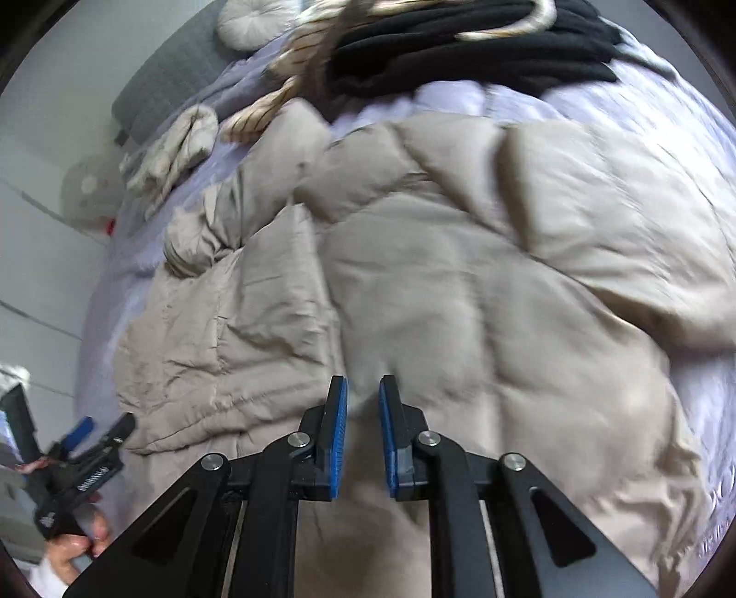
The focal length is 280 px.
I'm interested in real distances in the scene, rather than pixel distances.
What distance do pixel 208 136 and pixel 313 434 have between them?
0.735 meters

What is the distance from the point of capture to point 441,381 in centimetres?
11.3

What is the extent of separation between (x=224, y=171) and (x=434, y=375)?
465 millimetres

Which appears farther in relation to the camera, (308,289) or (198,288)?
(198,288)

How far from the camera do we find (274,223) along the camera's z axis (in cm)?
18.7

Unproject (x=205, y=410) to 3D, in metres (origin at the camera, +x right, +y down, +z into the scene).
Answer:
(-0.117, 0.075, 0.179)

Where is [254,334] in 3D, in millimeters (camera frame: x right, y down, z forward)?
(-71, 16, 176)

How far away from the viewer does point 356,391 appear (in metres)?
0.134

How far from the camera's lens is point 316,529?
11.3cm

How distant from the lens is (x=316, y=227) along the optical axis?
185 millimetres

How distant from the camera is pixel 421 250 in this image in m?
0.139

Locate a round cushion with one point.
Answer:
(248, 20)

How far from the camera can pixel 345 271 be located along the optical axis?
6.29 inches

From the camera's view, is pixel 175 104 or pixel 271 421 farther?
pixel 175 104

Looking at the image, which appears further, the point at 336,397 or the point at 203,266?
the point at 203,266

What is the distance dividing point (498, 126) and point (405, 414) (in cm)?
19.2

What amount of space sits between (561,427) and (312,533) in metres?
0.129

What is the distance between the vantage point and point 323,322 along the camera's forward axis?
0.153 m
